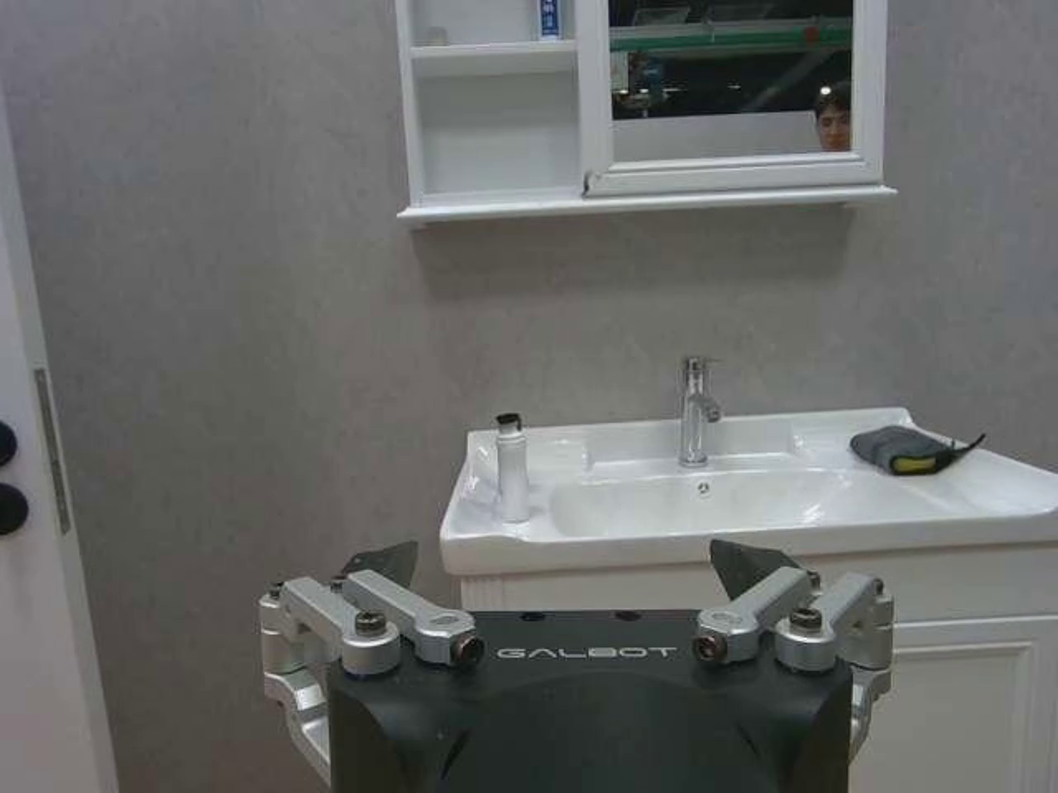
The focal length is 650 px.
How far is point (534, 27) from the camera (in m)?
1.06
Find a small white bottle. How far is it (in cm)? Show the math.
Pixel: (514, 470)
Endpoints: (510, 413), (514, 520)
Span in the image = √((514 - 510)² + (520 - 413)²) = 107 px
Actual span ≈ 14.9 cm
Depth = focal length · actual span / span in the image = 650 · 14.9 / 107 = 90.5 cm
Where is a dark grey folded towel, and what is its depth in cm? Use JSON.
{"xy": [898, 448], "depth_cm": 101.3}
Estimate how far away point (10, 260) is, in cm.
59.4
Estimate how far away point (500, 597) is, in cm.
75.1
